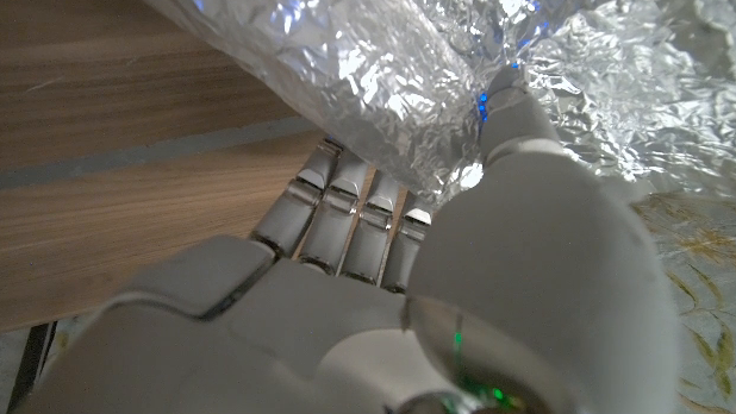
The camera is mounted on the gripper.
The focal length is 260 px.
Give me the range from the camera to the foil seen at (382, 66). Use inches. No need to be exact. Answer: 3 inches
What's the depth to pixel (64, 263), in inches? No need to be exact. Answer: 14 inches
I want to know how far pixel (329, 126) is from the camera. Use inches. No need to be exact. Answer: 4 inches
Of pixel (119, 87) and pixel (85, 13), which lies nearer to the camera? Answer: Pixel (85, 13)
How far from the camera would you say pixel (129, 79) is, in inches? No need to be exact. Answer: 9 inches
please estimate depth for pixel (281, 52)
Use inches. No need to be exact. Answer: 3 inches
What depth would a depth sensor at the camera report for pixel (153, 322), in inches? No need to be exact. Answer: 2 inches
